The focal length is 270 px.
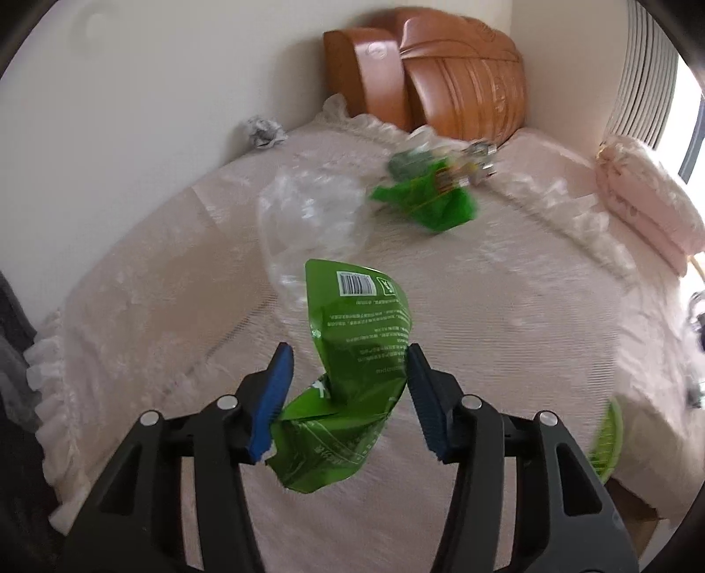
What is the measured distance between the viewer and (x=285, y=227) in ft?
0.654

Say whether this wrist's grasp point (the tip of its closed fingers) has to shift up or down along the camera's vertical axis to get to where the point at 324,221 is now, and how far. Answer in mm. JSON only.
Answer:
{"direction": "up", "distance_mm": 87}

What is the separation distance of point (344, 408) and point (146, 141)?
1.439 ft

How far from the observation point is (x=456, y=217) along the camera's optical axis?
0.756 ft

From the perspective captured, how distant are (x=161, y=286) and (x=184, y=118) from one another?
0.887ft

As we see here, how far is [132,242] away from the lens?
305 mm

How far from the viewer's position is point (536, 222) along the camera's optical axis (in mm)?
258

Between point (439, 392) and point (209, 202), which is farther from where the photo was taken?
point (209, 202)

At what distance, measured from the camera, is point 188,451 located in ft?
0.202

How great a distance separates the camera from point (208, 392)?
18.0 cm

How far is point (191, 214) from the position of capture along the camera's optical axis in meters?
0.317

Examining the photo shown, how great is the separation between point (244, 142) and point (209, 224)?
0.681 ft

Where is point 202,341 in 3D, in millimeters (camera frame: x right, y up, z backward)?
(-125, -47, -207)

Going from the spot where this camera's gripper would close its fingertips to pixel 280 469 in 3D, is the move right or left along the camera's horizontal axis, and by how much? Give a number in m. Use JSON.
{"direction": "left", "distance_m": 0.027}

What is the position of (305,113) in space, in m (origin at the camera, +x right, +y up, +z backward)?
(-0.082, 0.341, -0.452)

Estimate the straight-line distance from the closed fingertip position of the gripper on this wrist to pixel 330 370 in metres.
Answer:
0.023

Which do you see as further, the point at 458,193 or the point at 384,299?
the point at 458,193

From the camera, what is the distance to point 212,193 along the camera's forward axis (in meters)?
0.340

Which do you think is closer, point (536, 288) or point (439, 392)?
point (439, 392)

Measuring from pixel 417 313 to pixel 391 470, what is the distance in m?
0.119

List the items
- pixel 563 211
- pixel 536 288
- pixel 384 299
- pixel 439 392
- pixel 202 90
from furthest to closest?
pixel 202 90 → pixel 563 211 → pixel 536 288 → pixel 384 299 → pixel 439 392

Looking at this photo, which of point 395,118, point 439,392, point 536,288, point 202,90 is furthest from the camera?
point 395,118

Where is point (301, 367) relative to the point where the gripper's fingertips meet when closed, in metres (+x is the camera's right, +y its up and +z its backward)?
(-0.033, -0.024, -0.059)

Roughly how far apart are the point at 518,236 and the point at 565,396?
0.172 m

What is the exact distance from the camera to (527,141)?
1.030m

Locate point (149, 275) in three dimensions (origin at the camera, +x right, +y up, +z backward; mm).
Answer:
(-235, 14, -260)

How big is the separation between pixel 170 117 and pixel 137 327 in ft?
1.018
